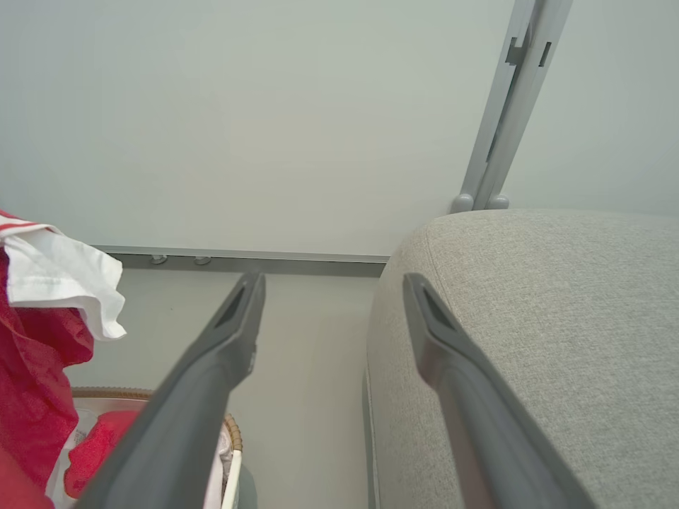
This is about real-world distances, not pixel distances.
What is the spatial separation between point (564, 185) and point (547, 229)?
1.304 ft

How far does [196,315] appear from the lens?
699mm

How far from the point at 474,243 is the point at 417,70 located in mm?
347

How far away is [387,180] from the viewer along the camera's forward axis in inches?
26.27

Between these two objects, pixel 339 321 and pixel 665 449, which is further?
pixel 339 321

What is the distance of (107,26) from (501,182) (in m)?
0.72

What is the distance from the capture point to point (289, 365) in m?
0.62

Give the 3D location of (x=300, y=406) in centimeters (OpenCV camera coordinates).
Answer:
(-6.4, 25.0, 56.3)

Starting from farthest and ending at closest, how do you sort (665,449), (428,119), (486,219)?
(428,119) > (486,219) > (665,449)

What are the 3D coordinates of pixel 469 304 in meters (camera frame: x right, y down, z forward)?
(0.110, 0.042, 0.299)

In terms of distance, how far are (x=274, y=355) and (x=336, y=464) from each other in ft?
0.71

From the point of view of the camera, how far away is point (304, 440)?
51.9 cm

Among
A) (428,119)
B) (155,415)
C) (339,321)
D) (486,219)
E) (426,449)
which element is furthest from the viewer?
(339,321)

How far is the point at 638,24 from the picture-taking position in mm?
522

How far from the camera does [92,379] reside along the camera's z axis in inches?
22.33

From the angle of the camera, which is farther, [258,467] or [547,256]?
[258,467]

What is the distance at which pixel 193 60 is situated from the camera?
529 mm

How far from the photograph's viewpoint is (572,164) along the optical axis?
656 millimetres

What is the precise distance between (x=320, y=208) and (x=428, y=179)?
0.703 feet

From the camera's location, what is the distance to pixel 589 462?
0.625ft

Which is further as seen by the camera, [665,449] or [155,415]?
[665,449]

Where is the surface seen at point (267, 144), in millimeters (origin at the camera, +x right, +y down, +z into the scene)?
(-129, -197, 616)

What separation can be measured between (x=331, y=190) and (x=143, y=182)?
36.6 centimetres
